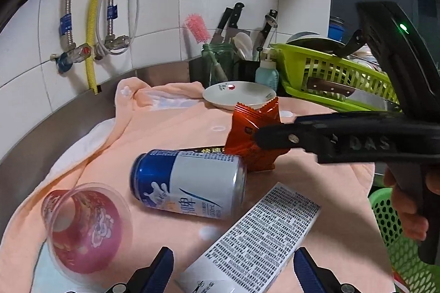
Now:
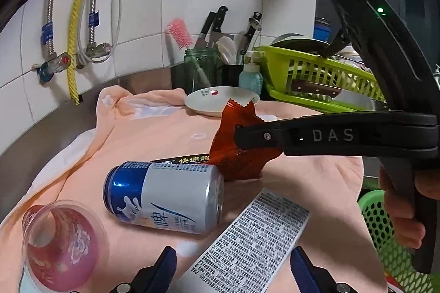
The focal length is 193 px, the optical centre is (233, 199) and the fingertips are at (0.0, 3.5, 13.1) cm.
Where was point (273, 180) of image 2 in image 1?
[286, 171]
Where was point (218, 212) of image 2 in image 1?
[242, 199]
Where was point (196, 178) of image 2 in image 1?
[224, 166]
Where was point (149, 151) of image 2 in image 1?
[169, 142]
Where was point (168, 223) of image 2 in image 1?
[195, 208]
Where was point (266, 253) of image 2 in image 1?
[276, 243]
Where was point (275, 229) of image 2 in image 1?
[286, 222]
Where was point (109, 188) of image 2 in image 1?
[136, 174]
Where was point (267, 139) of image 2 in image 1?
[294, 142]
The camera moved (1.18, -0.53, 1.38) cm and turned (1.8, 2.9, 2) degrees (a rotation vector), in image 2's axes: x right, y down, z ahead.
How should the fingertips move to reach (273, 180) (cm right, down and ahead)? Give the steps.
Same point in image 1: (286, 171)
Lens distortion: small
Corrected for the turn = (286, 171) rotated by (-1.8, -2.9, -2) degrees = (275, 176)
Disparity in y = 176 - 180 = -4 px, too small to triangulate
Depth by eye ≈ 25.1 cm
Right of the camera = (x - centre x) × depth / focal length = (273 - 233) × 25.1 / 193 = 5.2 cm
Down from the camera = (y - centre y) × depth / focal length = (180 - 199) × 25.1 / 193 = -2.5 cm
Offset = (right, down, depth) - fingertips = (5.2, -2.5, 25.1) - (0.0, 3.5, 13.1) = (5.2, -6.0, 12.0) cm
Between the fingers? no
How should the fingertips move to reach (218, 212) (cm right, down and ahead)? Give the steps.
Same point in image 1: (242, 199)
Lens distortion: small
Corrected for the turn = (242, 199) rotated by (-1.8, -2.9, -2) degrees = (232, 205)
Disparity in x = 232 - 218 = 14 px
Pixels from centre = 232 - 233 = -1 px
Depth = (focal length × move right - pixels from centre × move ahead) / disparity = (193 × 1.18 - (-1) × 1.38) / 14 = (227.74 - (-1.38)) / 14 = 229.12 / 14 = 16.4 cm
Right of the camera = (x - centre x) × depth / focal length = (218 - 233) × 16.4 / 193 = -1.3 cm
Down from the camera = (y - centre y) × depth / focal length = (212 - 199) × 16.4 / 193 = 1.1 cm
Offset = (right, down, depth) - fingertips = (-1.3, 1.1, 16.4) - (0.0, 3.5, 13.1) = (-1.3, -2.4, 3.3) cm
Between the fingers? no
